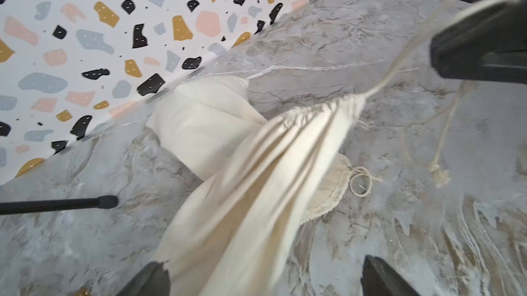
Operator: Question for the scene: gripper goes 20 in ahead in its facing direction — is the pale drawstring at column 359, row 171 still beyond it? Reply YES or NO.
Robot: NO
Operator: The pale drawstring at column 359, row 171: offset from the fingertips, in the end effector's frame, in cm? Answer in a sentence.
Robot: The TCP reaches the pale drawstring at column 359, row 171 after a tool-frame translation of 12.8 cm right, 11.9 cm down and 22.2 cm forward.
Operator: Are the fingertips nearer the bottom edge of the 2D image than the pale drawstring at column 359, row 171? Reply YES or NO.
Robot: YES.
